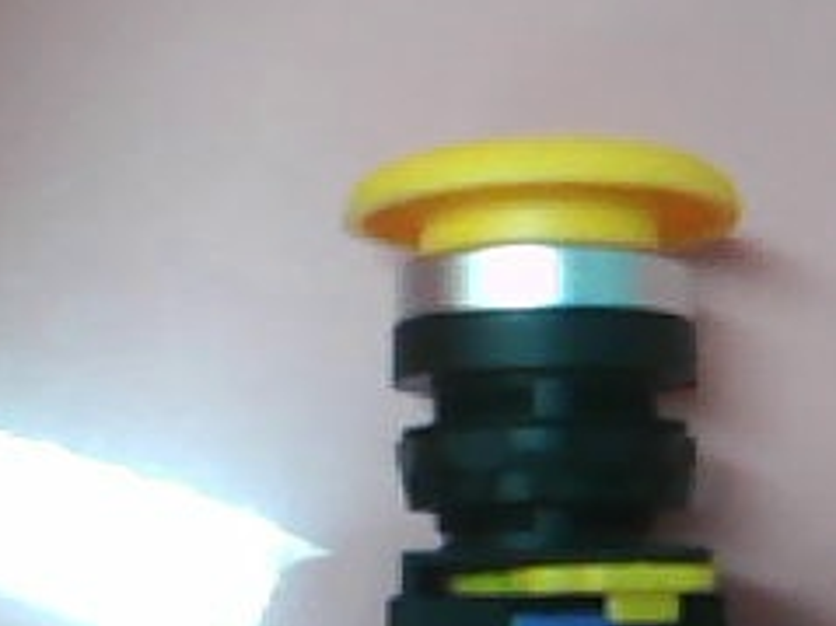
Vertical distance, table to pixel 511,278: 3.5 cm
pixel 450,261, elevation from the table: 3.3 cm
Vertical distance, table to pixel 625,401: 3.0 cm
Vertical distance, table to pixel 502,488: 3.4 cm
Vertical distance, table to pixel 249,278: 0.0 cm
